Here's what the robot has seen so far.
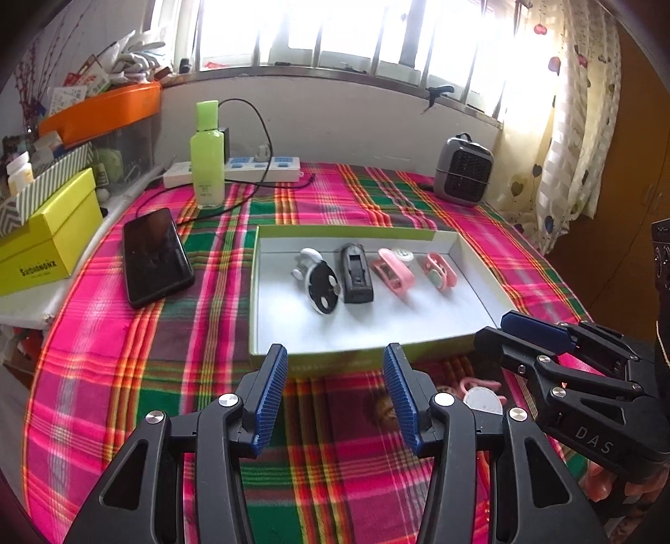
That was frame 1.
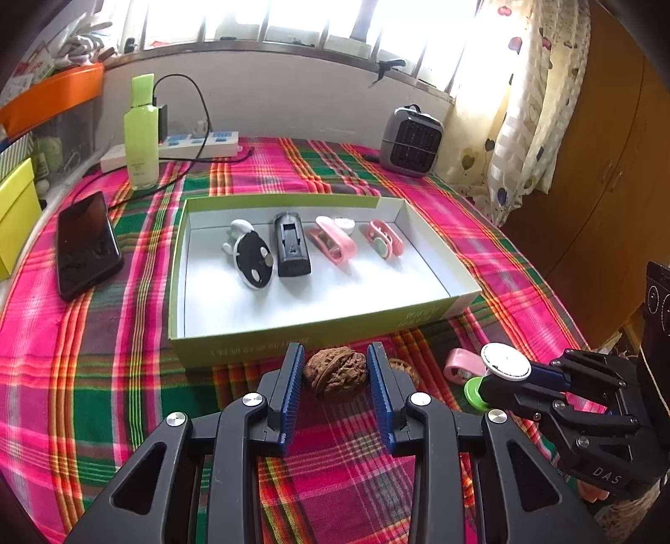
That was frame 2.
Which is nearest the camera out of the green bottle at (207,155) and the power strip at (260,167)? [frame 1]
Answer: The green bottle.
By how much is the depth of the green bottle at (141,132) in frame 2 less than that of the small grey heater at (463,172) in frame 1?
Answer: 0.218 metres.
